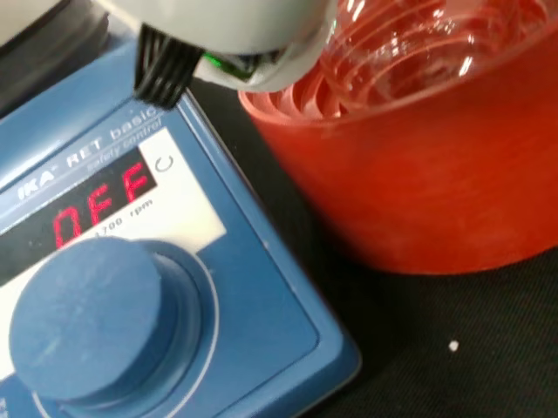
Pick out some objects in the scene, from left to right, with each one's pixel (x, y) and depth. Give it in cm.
- blue hotplate stirrer: [142, 275]; 9.7 cm
- red plastic container: [459, 176]; 10.6 cm

